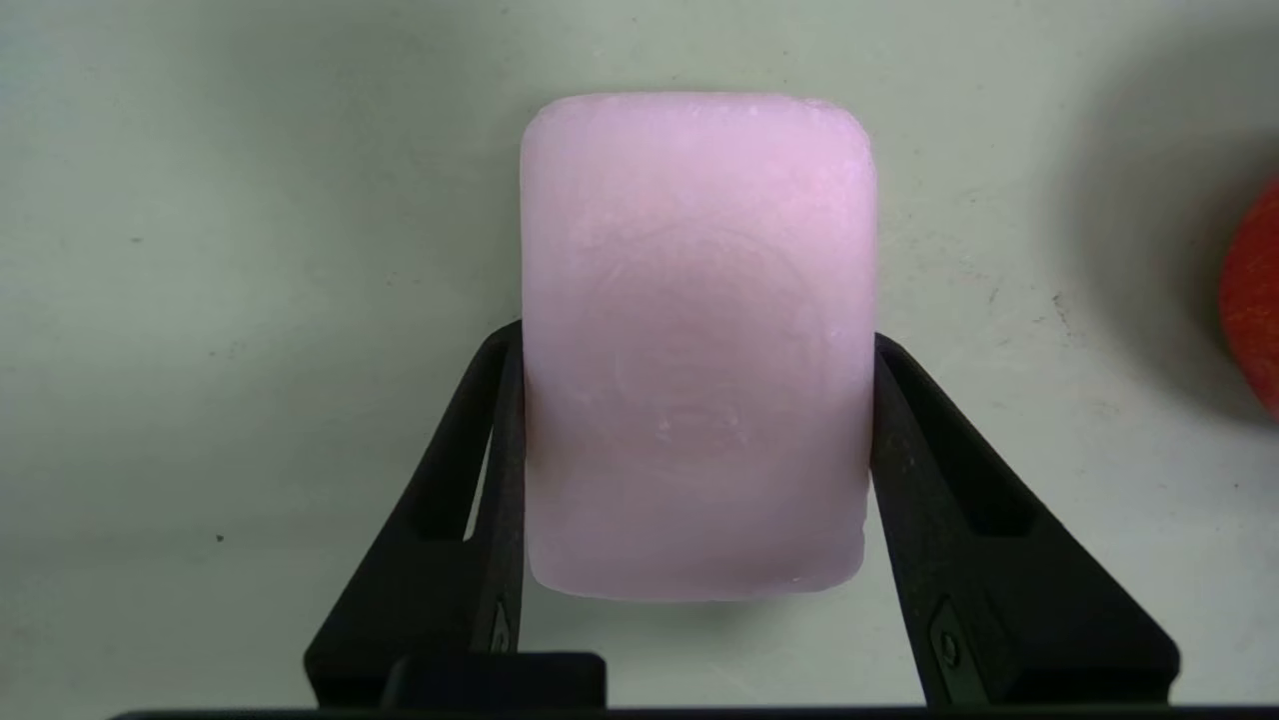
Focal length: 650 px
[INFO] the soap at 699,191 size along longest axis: 9.0 cm.
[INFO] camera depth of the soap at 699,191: 10.9 cm.
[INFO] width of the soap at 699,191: 6.2 cm.
